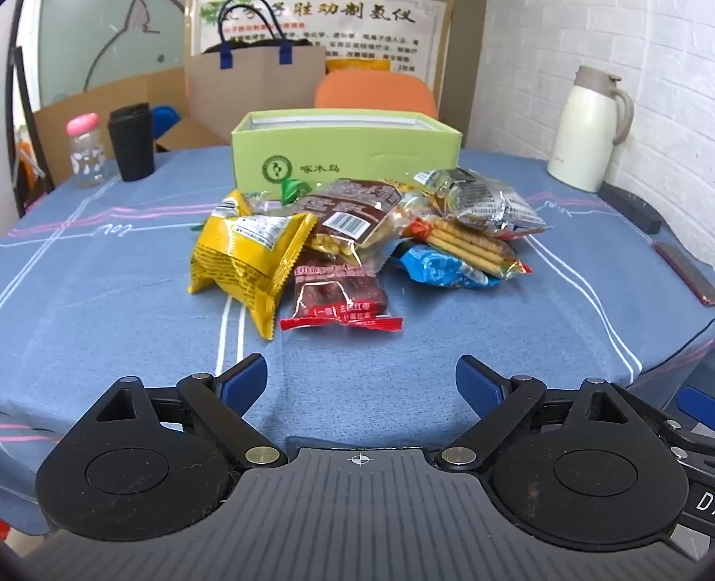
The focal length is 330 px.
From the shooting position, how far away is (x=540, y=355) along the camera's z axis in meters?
0.219

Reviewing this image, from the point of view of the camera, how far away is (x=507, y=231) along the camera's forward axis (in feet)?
0.863

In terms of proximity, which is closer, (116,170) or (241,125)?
(241,125)

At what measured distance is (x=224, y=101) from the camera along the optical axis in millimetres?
823

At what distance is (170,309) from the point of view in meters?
0.230

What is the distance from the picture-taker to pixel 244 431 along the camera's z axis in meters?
0.068

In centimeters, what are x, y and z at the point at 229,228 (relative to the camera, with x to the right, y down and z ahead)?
(-8.8, -3.5, 20.4)

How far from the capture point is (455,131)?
1.283 ft

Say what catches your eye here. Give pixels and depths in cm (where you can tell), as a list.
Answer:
- pink-capped bottle (85,150)
- white jug (588,130): 49.5 cm
- black cup (131,142): 40.7 cm
- tabletop (112,291): 23.8 cm
- open green box (346,154): 37.6 cm

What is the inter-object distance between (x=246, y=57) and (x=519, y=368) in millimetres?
1015

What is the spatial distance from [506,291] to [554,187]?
0.397 metres

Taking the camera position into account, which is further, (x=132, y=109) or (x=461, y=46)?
(x=461, y=46)

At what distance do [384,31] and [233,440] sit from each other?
130.0 cm

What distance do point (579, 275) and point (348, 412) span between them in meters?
0.286

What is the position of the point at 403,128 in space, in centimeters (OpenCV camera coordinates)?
(4.6, -18.3, 36.9)

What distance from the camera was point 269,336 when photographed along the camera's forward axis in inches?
8.47

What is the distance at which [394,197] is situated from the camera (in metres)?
0.270
